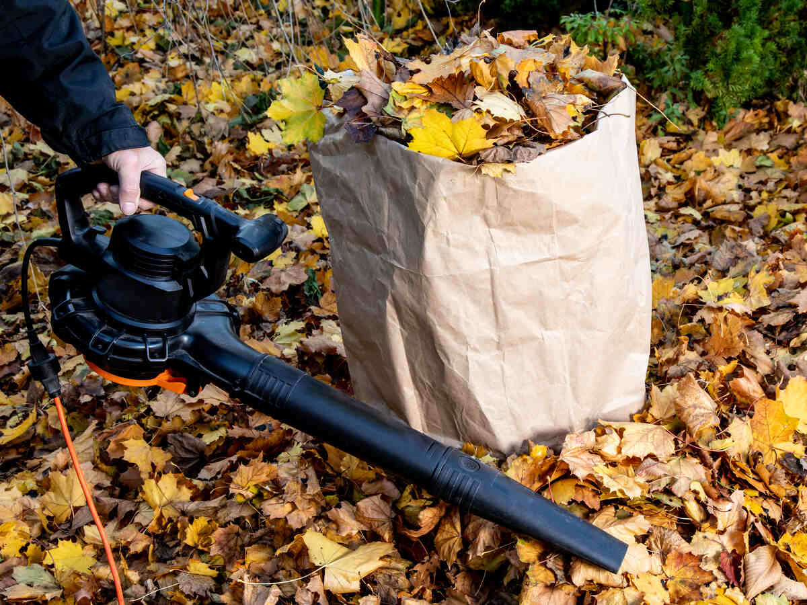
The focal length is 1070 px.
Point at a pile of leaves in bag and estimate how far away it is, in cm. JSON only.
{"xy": [460, 97], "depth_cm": 147.1}
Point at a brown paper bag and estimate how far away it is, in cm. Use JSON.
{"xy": [491, 285], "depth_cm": 147.8}
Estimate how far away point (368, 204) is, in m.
1.51
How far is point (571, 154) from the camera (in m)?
1.42
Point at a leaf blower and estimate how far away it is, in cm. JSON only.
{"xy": [201, 347], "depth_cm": 154.5}
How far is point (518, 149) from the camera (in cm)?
141.6
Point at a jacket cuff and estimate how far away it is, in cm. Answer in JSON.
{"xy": [103, 136], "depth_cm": 156.5}
